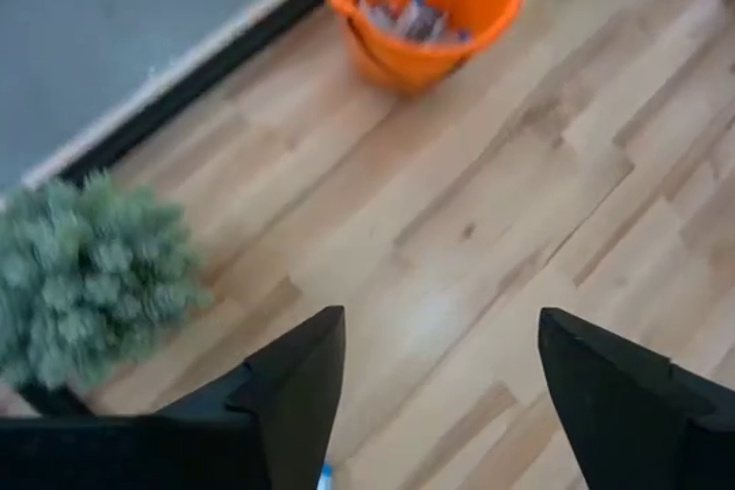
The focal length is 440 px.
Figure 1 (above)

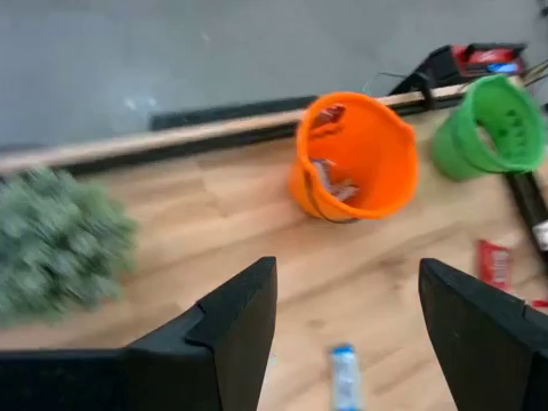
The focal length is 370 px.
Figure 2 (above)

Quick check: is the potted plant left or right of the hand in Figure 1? left
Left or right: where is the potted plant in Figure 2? left
